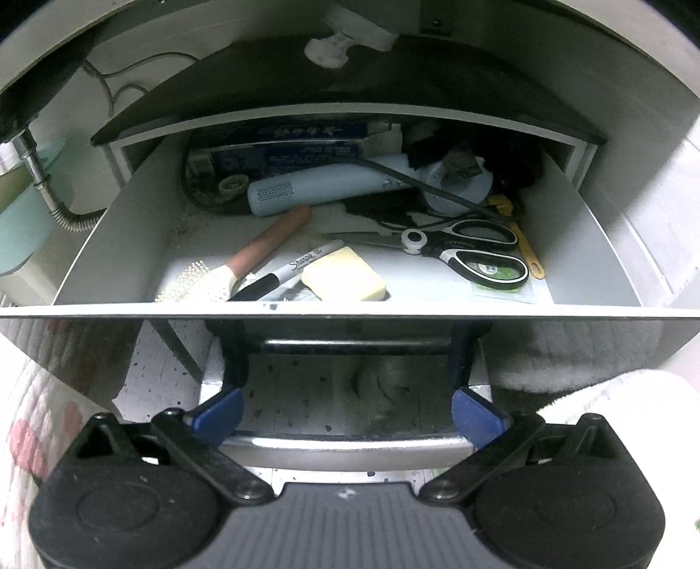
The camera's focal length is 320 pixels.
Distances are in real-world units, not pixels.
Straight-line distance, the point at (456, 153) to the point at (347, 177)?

about 0.099 meters

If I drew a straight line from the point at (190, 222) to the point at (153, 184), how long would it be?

about 0.061 meters

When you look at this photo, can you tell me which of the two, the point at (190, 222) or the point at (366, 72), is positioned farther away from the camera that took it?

the point at (190, 222)

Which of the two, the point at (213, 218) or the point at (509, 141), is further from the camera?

the point at (213, 218)

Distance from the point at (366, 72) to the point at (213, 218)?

about 0.206 meters

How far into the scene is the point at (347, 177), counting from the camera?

about 0.271 meters

